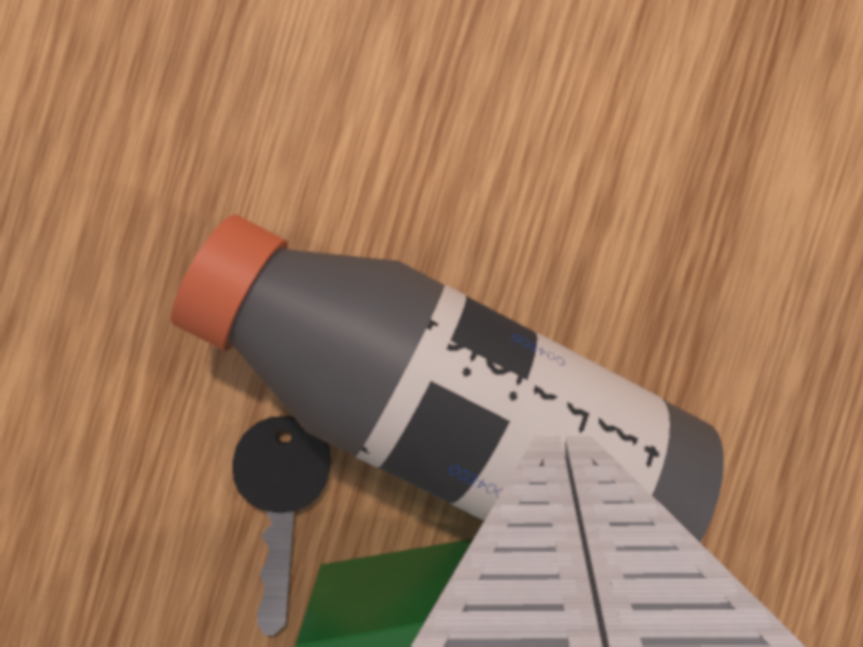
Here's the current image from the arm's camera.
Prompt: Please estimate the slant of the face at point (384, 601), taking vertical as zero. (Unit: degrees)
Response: 0

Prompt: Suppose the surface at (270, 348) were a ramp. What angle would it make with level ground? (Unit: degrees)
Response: 33

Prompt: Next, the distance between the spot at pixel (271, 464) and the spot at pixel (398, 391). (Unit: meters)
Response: 0.06

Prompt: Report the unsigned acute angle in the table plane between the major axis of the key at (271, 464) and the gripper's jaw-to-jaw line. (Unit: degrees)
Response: 75

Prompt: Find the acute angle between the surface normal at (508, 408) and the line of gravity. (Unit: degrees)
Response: 16

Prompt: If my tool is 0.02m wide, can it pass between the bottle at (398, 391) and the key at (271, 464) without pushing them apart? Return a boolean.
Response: false

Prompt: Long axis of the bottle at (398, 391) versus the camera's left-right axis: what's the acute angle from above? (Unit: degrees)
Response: 28

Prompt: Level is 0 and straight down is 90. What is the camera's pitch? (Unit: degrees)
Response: 85

